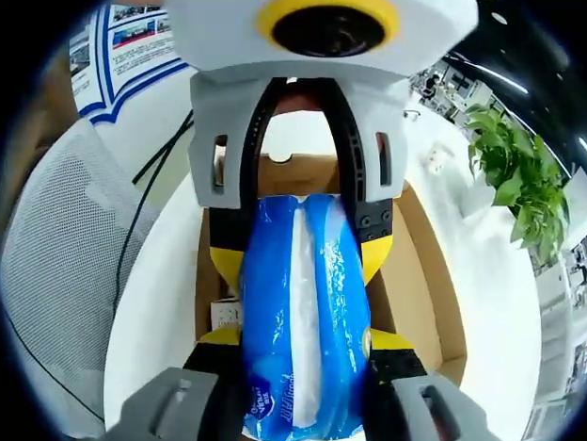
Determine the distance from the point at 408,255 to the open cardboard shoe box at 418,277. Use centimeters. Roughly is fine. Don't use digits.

four centimetres

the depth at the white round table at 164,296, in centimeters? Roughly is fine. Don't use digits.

twenty centimetres

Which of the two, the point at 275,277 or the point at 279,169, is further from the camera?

the point at 279,169

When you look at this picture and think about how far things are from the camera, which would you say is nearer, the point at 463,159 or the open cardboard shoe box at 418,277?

the open cardboard shoe box at 418,277

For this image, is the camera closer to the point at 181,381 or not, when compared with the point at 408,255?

yep

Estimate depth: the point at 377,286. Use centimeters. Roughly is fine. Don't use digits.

sixteen centimetres

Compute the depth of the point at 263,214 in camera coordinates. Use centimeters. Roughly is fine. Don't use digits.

ten centimetres

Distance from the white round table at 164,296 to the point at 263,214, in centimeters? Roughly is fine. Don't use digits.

twenty centimetres

